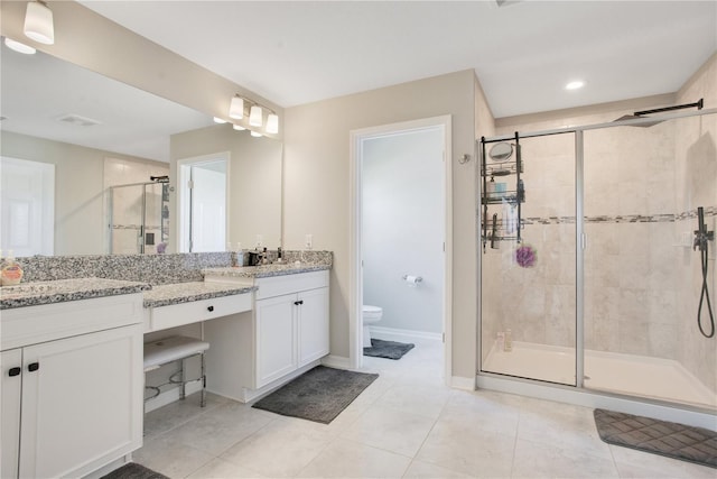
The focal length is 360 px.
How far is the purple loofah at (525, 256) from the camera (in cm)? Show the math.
Edges: (525, 244), (525, 268)
True size ≈ 22.9 cm
Size in pixels = 268 - 244 = 24 px
Distance from the camera = focal length * true size / size in pixels = 360 * 22.9 / 24 = 343.5 cm
